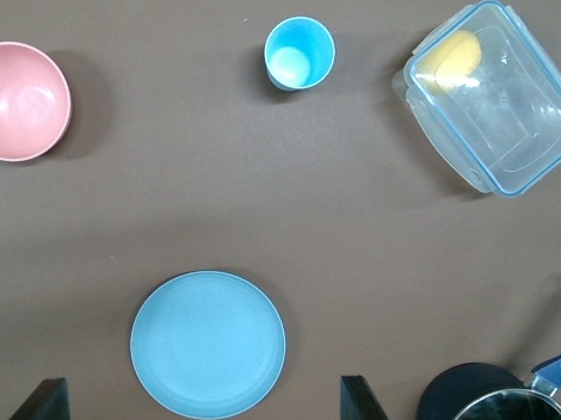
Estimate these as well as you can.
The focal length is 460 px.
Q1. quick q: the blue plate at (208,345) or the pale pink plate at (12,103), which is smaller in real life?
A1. The pale pink plate

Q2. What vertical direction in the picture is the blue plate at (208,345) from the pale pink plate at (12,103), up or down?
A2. Down

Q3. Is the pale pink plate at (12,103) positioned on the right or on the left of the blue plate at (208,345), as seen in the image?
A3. Left

